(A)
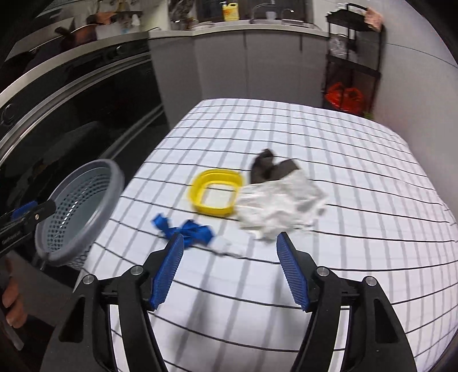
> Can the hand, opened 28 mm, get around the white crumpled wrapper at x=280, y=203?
No
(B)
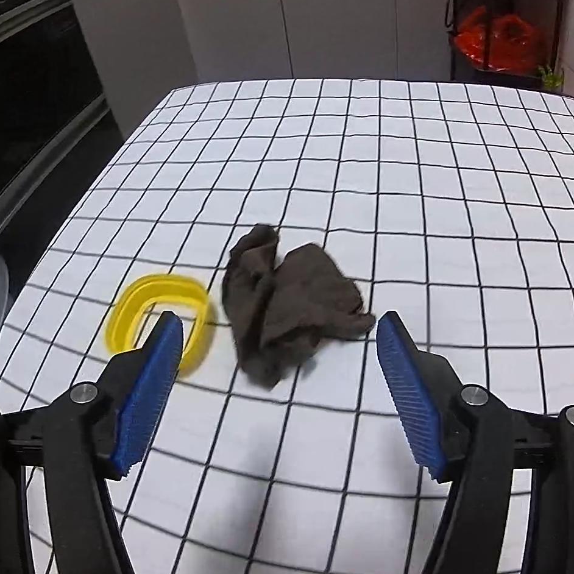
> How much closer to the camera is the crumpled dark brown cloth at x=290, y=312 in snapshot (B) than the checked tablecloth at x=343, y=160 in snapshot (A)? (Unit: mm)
81 mm
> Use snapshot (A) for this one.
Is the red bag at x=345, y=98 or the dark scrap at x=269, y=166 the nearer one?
The dark scrap
